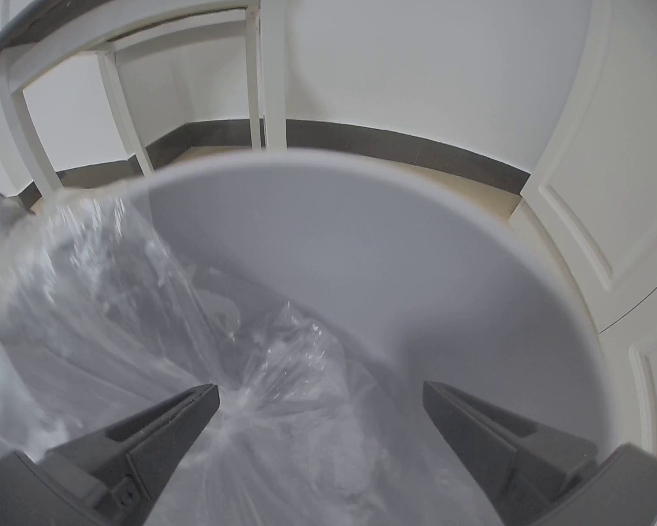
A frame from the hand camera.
Measured in 3D, the distance from point 453,300 to point 215,166 is 12.0 cm.
Seen from the camera, point 160,297 lies at a depth of 10.7 cm.
The depth of point 453,300 is 9.2 cm.
